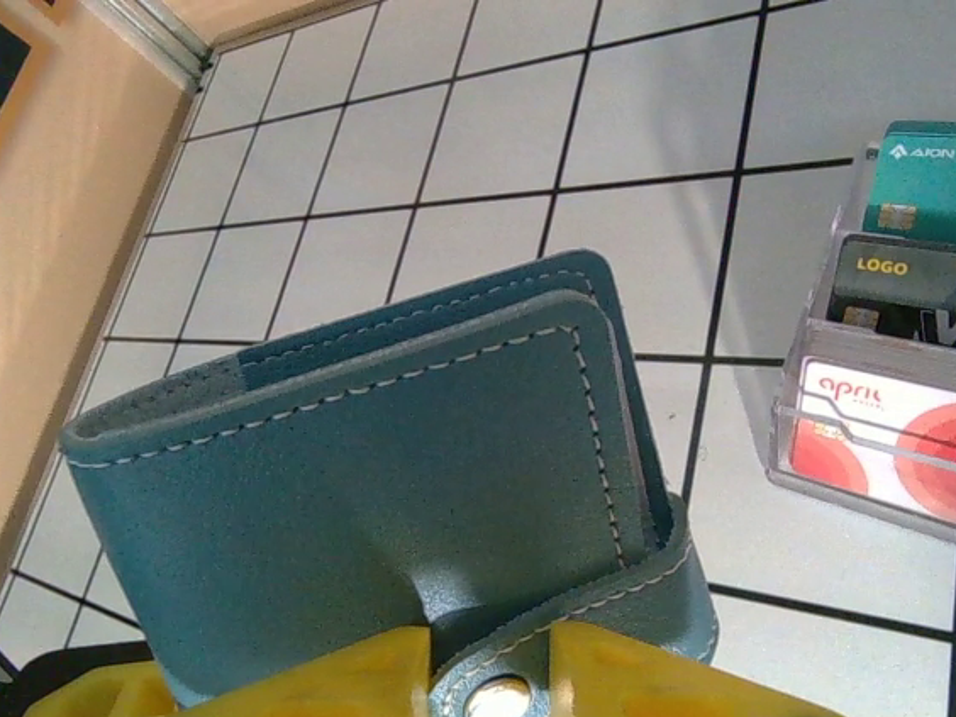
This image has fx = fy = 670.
### Could you estimate how far the teal card located at x=951, y=178 is from the fingertips of the gripper?
About 22.8 cm.

### How distant is the red-blotched card located at x=909, y=438 from the gripper fingertips?
I estimate 19.6 cm.

### Is the gripper to the left of the dark card located at x=934, y=297 in the image? True or false?
true

### To center the gripper on the blue card holder located at x=375, y=458, go left or right?
That's left.

